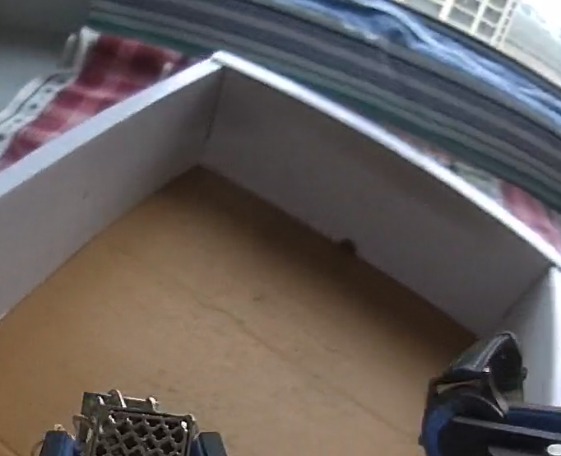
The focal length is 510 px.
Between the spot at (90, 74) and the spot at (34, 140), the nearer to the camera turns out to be the spot at (34, 140).
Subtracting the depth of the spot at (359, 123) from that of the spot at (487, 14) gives 318 millimetres.
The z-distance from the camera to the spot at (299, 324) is 341 millimetres.
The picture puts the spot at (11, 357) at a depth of 249 millimetres.
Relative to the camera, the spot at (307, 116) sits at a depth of 376 millimetres.
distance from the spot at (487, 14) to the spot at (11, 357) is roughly 764 millimetres
